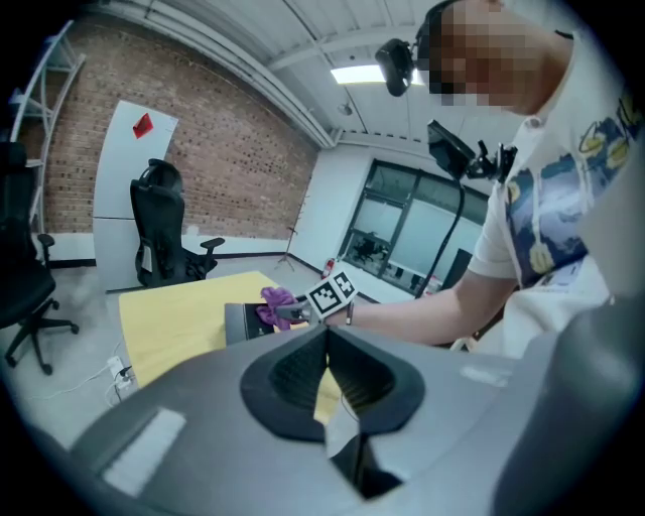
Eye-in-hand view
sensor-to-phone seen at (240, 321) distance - 31 centimetres
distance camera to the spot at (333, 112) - 201 centimetres
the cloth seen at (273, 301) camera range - 36 centimetres
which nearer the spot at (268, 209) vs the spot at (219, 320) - The spot at (219, 320)
